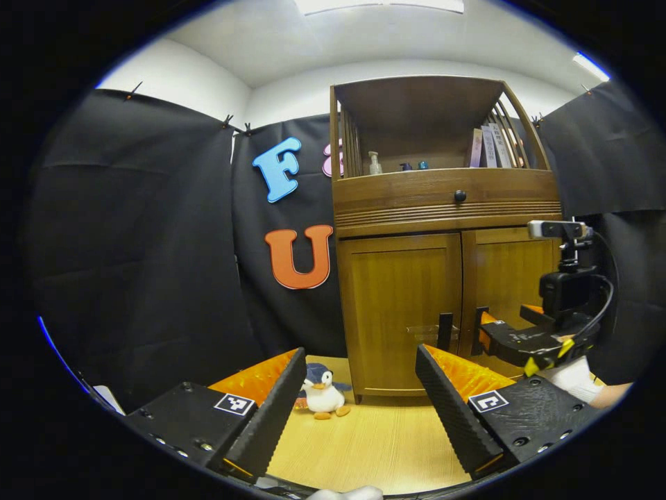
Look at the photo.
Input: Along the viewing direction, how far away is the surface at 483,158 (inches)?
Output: Approximately 19.6 inches.
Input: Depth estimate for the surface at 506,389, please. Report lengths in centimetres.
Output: I'd estimate 5.4 centimetres.
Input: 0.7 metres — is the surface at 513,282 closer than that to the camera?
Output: Yes.
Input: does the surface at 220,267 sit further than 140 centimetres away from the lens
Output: No.
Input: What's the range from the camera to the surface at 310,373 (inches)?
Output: Roughly 18.8 inches from the viewpoint.
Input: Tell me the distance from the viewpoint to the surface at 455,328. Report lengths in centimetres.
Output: That's 39.9 centimetres.
